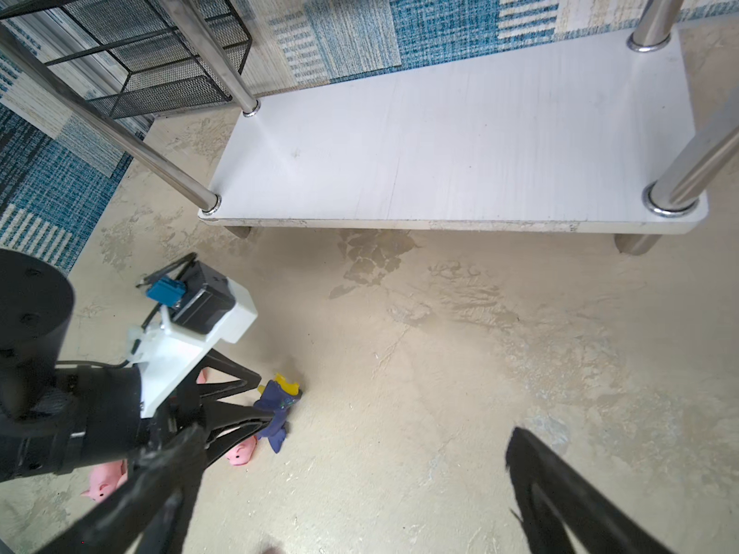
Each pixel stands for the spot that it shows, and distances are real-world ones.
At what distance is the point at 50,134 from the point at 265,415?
0.726 meters

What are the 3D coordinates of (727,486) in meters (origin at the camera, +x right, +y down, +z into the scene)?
(0.239, 0.132, 0.220)

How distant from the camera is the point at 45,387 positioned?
0.173 meters

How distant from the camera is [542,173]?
0.273 meters

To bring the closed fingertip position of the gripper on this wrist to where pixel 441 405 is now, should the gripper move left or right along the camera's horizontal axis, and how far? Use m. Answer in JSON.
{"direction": "right", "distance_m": 0.071}

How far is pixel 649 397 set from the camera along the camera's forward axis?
0.819 feet

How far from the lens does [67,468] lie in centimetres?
18.1

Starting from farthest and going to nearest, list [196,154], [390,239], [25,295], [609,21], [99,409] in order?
[196,154] > [609,21] > [390,239] > [99,409] > [25,295]

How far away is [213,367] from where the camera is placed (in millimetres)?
264

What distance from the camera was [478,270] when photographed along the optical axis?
1.073 ft

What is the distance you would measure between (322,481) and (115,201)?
2.163ft

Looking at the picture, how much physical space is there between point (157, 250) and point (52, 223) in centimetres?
30.3

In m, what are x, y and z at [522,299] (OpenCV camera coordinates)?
(0.145, 0.020, 0.304)

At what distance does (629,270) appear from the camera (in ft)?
0.935

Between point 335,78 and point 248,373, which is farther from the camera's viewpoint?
point 335,78

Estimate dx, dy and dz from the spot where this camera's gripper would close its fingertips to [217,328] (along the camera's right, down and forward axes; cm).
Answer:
(-9.3, -1.8, 10.3)

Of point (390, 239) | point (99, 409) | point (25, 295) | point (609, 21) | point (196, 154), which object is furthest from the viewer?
point (196, 154)

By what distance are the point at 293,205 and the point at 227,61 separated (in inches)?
8.36

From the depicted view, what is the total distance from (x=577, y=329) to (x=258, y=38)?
602mm

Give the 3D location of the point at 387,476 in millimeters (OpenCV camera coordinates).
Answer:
(16, 168, 284)

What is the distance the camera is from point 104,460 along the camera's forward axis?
194mm

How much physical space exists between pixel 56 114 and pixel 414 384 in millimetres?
826

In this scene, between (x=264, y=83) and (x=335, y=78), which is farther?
(x=264, y=83)

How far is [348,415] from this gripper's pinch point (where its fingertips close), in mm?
234

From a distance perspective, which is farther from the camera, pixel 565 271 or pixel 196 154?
pixel 196 154

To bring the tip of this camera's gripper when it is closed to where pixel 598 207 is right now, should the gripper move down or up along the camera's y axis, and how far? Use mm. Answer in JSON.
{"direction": "up", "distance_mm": 99}

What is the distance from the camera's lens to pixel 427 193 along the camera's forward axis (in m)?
0.303
